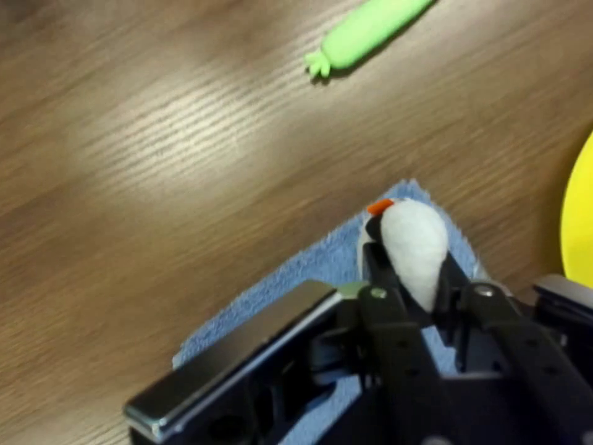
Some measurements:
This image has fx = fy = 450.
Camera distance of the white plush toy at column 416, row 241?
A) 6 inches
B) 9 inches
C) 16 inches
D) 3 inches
A
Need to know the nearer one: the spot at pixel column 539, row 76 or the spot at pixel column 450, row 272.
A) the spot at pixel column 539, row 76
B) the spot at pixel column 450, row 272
B
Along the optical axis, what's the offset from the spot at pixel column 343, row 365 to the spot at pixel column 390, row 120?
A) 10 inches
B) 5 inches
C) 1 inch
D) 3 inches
B
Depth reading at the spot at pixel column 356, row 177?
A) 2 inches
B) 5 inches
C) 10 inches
C
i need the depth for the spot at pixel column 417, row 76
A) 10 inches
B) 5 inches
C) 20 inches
A
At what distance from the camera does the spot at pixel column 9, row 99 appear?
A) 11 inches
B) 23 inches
A
